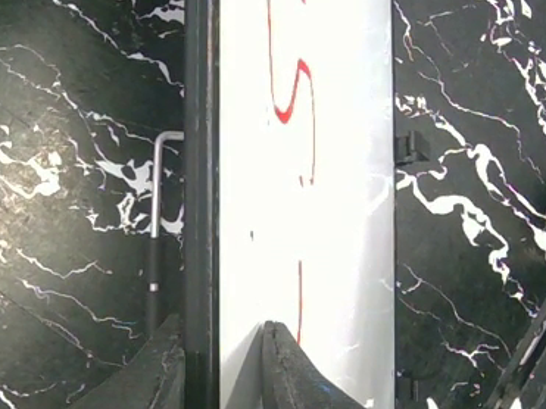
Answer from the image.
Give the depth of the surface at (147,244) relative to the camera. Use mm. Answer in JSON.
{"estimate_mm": 362}
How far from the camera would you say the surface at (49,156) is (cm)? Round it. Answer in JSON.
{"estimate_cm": 35}
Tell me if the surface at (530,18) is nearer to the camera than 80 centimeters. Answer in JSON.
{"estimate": true}
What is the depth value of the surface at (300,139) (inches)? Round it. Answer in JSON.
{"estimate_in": 7}
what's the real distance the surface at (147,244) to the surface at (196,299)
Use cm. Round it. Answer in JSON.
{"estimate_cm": 25}
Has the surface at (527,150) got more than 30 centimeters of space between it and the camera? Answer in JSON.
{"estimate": true}
